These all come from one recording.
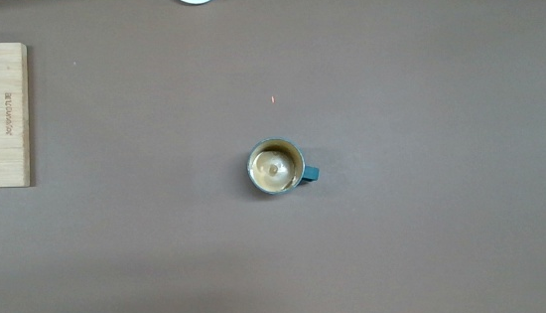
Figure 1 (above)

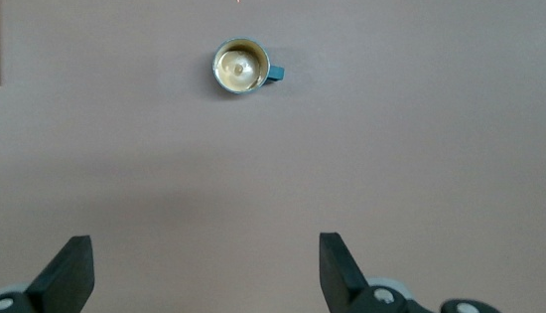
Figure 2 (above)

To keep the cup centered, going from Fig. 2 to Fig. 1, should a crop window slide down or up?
Down.
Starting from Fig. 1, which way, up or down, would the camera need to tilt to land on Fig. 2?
Down.
